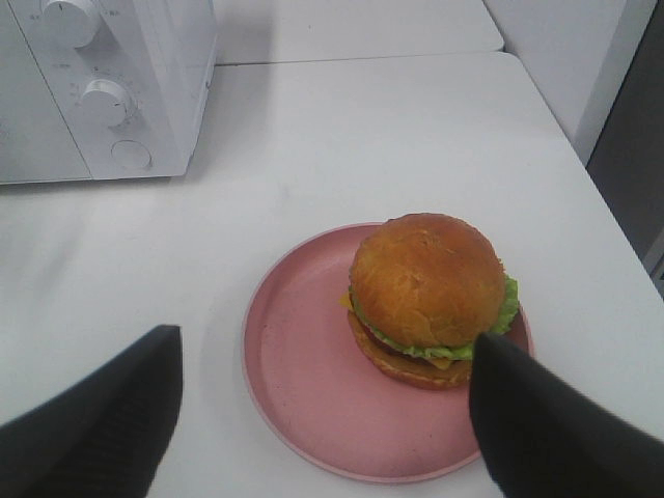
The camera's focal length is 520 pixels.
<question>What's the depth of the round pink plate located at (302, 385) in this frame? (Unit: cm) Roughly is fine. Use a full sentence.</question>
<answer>From where the picture was taken, the round pink plate located at (302, 385) is about 36 cm away.</answer>
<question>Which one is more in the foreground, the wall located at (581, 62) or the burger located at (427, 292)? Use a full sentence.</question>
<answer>Comparing how far the wall located at (581, 62) and the burger located at (427, 292) are from the camera, the nearer is the burger.</answer>
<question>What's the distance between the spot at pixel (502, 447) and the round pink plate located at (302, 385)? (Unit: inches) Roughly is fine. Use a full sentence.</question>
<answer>A string stretched from the spot at pixel (502, 447) to the round pink plate located at (302, 385) would measure 10 in.</answer>
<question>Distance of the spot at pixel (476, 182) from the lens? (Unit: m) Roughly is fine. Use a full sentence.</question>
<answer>Relative to the camera, the spot at pixel (476, 182) sits at a depth of 0.51 m.</answer>
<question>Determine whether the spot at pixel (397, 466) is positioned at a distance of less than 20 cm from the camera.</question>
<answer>No.</answer>
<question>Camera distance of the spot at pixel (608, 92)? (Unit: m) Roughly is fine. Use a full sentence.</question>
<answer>The distance from the camera to the spot at pixel (608, 92) is 0.51 m.</answer>
